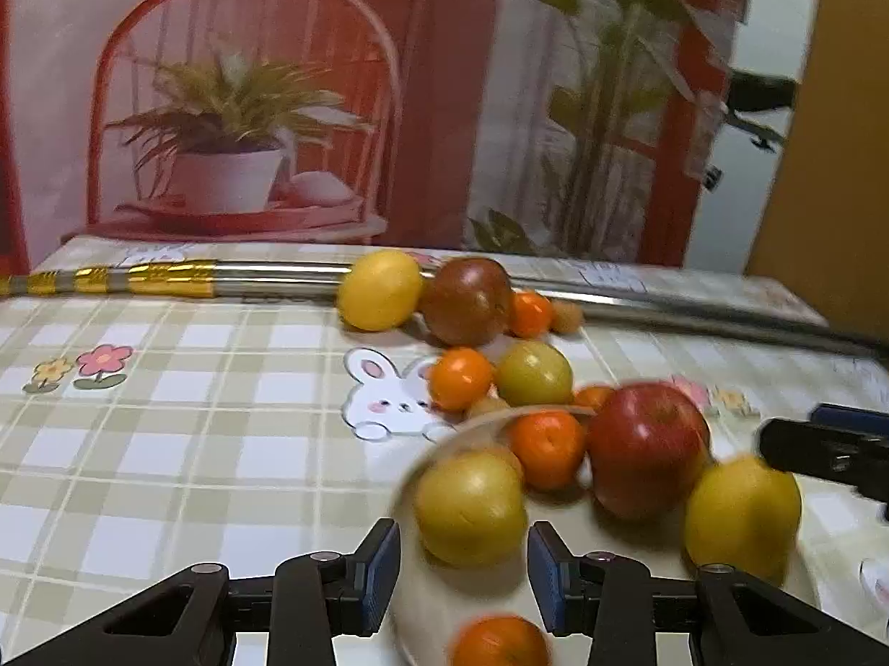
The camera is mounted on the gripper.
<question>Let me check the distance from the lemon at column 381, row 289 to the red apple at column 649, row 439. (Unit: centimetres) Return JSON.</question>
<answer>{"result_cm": 20.4}</answer>
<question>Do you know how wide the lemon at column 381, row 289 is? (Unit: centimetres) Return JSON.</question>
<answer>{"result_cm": 5.2}</answer>
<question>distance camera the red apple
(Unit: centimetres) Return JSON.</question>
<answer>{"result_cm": 21.9}</answer>
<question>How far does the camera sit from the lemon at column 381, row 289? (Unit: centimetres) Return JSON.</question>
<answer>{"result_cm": 34.4}</answer>
